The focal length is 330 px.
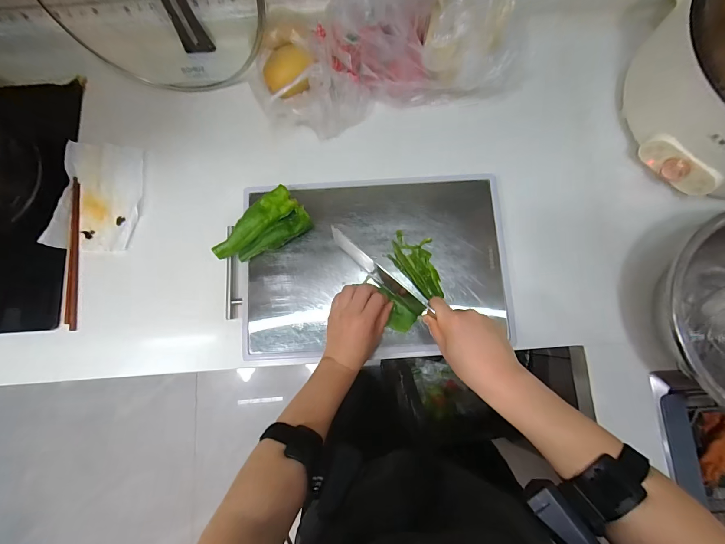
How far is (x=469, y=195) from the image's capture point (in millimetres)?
540

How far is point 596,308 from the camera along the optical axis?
1.722 feet

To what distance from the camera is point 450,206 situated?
54.1cm

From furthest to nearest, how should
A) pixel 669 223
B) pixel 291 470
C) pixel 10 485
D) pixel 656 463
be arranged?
1. pixel 10 485
2. pixel 669 223
3. pixel 656 463
4. pixel 291 470

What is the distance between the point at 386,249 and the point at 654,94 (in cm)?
45.6

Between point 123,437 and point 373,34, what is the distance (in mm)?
1584

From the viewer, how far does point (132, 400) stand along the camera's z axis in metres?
1.31

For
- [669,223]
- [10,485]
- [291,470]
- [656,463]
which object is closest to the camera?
[291,470]

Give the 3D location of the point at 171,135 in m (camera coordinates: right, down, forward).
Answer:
(-0.330, -0.236, 0.577)

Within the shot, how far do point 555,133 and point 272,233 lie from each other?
48.9 cm

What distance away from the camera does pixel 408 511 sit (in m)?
0.35

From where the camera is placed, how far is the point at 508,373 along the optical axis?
0.34 meters

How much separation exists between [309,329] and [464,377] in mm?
242

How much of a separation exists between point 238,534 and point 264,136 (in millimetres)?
555

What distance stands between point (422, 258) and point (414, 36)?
333mm

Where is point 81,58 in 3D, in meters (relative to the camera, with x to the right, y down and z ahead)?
(-0.502, -0.381, 0.594)

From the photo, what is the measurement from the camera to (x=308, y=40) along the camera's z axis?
0.53 meters

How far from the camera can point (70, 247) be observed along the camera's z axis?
1.778 feet

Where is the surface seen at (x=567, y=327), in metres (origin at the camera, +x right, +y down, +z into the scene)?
(0.322, 0.088, 0.525)

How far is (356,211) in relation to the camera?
53.9cm

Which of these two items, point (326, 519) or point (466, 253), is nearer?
point (326, 519)

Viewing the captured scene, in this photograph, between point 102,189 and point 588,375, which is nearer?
point 588,375

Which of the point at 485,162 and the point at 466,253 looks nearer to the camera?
the point at 466,253
